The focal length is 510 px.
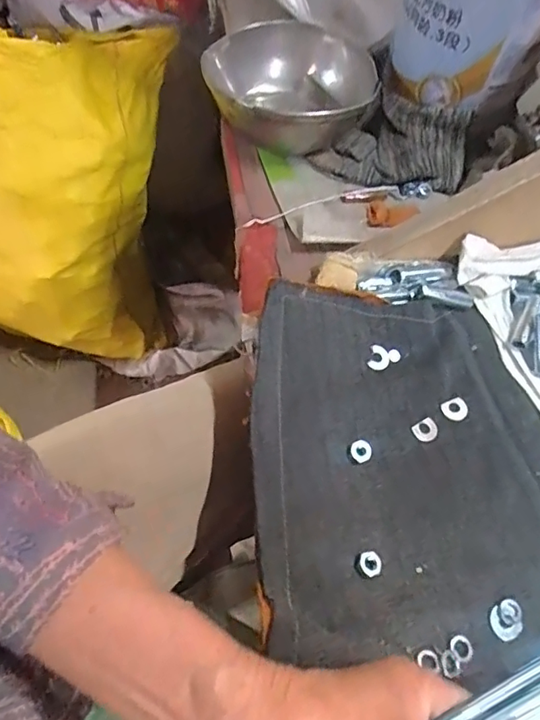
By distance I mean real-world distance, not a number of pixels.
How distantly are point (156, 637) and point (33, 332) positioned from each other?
2.187 feet

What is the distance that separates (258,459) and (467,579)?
14.6 cm

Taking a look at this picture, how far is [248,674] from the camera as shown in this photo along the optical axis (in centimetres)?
21.7

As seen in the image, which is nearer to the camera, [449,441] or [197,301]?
[449,441]

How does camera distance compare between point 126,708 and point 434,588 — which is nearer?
point 126,708

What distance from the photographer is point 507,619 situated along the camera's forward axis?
30.2 cm

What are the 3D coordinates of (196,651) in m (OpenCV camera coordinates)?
(-0.032, 0.125, 0.220)

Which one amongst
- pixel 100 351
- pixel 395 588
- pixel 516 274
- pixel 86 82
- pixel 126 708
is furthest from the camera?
pixel 100 351

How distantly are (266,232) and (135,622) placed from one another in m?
0.31

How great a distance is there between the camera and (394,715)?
21.0cm

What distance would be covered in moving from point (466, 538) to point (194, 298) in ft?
2.22

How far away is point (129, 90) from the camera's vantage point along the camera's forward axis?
699 millimetres

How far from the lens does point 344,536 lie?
0.31m

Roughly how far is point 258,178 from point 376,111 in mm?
138

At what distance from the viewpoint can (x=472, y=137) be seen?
0.49 meters

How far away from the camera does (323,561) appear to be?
30.5 centimetres

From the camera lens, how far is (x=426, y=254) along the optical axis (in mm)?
404

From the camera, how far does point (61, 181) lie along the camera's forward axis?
644mm

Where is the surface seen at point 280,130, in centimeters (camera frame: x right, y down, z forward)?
(1.0, -20.2, 45.3)

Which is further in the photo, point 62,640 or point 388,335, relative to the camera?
point 388,335

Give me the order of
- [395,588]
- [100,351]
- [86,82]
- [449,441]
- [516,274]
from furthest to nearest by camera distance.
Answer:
[100,351] → [86,82] → [516,274] → [449,441] → [395,588]

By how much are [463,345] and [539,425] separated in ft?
0.25

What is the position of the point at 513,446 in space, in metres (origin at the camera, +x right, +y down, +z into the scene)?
(0.168, 0.059, 0.355)
